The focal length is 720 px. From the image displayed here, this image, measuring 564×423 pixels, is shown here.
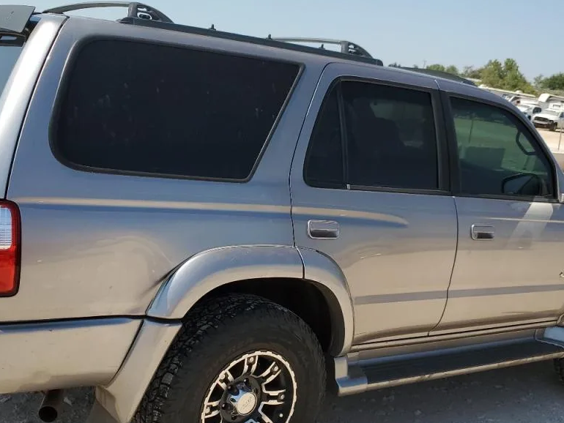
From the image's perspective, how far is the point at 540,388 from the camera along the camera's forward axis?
4961 mm

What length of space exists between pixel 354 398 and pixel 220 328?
1.78 meters

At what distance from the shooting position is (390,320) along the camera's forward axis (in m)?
3.61

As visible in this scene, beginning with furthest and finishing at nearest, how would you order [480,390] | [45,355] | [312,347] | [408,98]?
[480,390]
[408,98]
[312,347]
[45,355]

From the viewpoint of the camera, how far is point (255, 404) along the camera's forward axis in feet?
10.2

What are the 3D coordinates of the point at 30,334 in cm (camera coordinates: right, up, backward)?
(-91, -45, -257)

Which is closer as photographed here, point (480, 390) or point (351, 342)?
point (351, 342)

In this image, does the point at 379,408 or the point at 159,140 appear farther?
the point at 379,408

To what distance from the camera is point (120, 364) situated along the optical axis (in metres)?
2.78

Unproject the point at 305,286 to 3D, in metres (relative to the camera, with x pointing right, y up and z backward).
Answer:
(0.11, -0.35, -3.37)

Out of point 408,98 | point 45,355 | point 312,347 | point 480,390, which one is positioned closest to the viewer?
point 45,355

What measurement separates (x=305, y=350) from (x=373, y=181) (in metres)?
0.90

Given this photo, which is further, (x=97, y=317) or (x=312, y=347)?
(x=312, y=347)

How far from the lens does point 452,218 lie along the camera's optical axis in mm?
3746

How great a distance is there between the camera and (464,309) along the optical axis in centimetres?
392

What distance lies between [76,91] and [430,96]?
196 centimetres

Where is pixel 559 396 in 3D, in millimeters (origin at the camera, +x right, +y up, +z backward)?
(1886, -1256, -4868)

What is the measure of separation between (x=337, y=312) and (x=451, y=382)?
1877mm

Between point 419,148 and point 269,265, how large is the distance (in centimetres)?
121

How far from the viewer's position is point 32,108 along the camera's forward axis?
2.61 metres

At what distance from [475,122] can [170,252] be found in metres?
2.08

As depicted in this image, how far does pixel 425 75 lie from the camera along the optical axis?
3933 millimetres

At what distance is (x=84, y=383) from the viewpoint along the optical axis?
2763 mm
